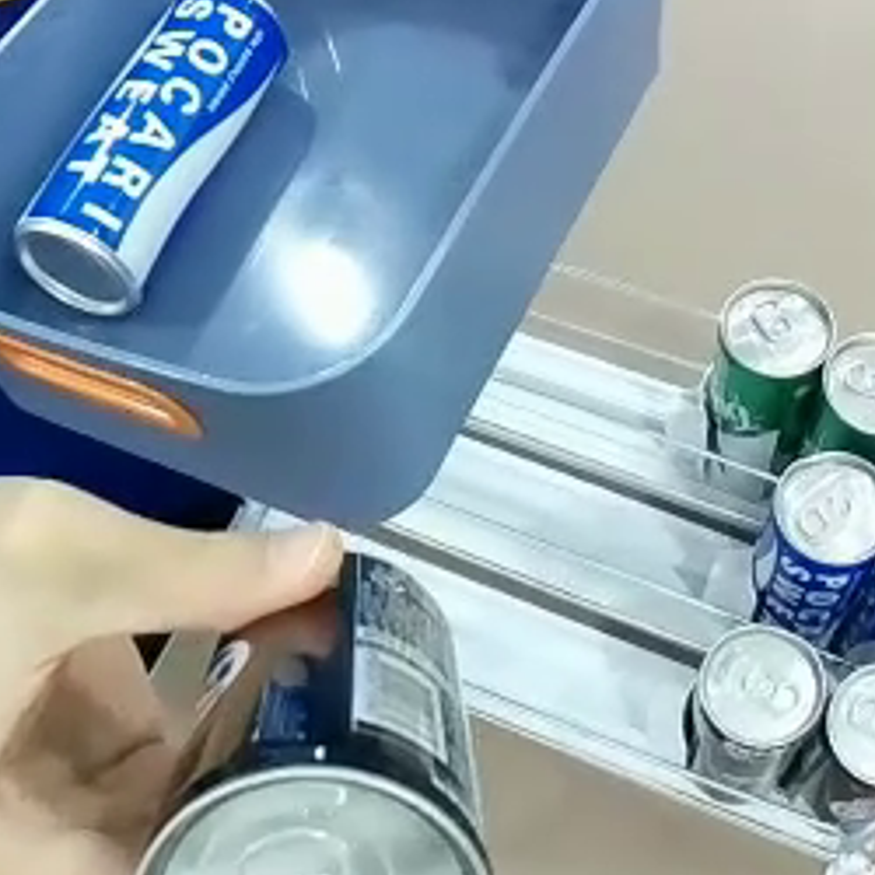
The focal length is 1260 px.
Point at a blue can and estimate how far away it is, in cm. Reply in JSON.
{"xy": [92, 229], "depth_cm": 41.3}
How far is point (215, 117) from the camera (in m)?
0.44
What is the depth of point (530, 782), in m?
0.61
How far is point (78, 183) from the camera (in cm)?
41.8
